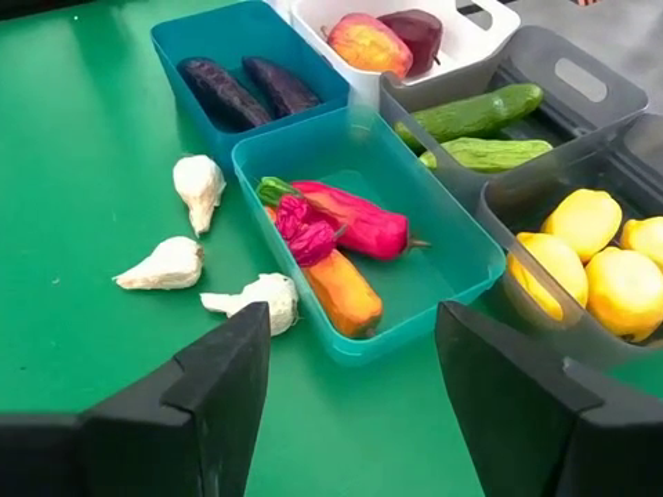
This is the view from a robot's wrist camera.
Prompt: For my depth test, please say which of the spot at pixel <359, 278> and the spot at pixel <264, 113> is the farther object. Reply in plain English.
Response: When the spot at pixel <359, 278> and the spot at pixel <264, 113> are compared by camera distance, the farther is the spot at pixel <264, 113>.

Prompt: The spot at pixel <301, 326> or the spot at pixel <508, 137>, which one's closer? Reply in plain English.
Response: In the depth comparison of the spot at pixel <508, 137> and the spot at pixel <301, 326>, the closer one is the spot at pixel <301, 326>.

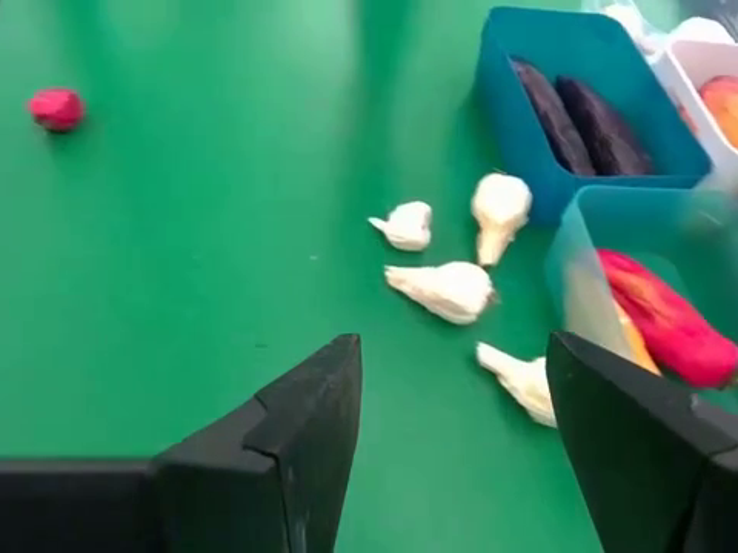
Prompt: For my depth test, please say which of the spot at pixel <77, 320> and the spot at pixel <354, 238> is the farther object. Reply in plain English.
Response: When the spot at pixel <77, 320> and the spot at pixel <354, 238> are compared by camera distance, the farther is the spot at pixel <354, 238>.

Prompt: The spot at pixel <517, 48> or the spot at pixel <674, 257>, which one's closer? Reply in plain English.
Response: In the depth comparison of the spot at pixel <674, 257> and the spot at pixel <517, 48>, the closer one is the spot at pixel <674, 257>.

